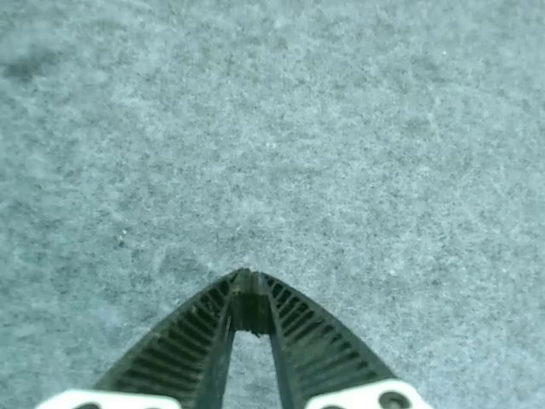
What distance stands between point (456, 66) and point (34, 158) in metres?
0.18

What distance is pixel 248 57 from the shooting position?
160 mm

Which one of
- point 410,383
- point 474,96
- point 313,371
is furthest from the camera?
point 474,96

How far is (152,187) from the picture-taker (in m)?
0.15

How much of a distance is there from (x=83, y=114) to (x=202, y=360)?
0.357 feet

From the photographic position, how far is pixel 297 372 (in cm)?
8.2

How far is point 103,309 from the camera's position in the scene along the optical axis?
0.444 feet

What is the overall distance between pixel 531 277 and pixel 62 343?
18.5cm

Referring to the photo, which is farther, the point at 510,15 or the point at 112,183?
the point at 510,15

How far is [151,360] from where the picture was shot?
8.5 cm

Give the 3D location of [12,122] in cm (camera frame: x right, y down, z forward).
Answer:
(-10.0, -3.1, 14.3)

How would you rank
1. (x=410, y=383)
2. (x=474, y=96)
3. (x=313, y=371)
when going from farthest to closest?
(x=474, y=96)
(x=410, y=383)
(x=313, y=371)

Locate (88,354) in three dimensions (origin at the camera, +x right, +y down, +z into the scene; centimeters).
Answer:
(-6.6, 5.1, 13.2)

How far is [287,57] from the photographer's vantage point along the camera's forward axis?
0.16 m

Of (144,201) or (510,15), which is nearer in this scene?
(144,201)

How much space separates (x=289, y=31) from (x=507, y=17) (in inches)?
4.31

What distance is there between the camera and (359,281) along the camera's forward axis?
15.2cm

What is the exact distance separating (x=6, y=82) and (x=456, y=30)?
19.3cm

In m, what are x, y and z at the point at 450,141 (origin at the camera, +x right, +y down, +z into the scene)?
(0.074, -0.028, 0.169)

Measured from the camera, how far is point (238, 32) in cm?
16.1

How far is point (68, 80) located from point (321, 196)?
0.356 ft

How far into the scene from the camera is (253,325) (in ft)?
0.37

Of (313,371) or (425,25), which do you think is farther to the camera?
(425,25)
